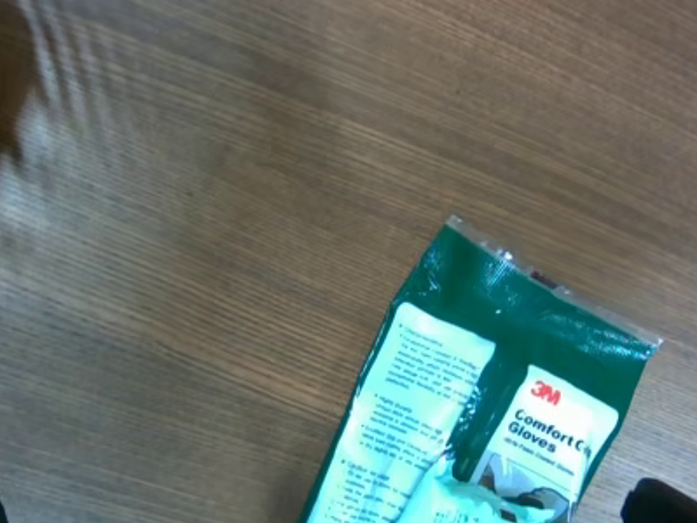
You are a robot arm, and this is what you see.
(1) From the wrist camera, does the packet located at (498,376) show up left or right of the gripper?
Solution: My answer: right.
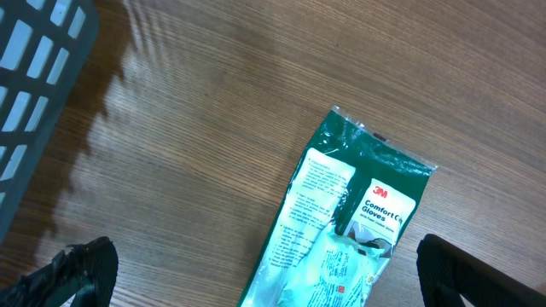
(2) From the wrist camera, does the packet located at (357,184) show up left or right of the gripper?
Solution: My answer: right.
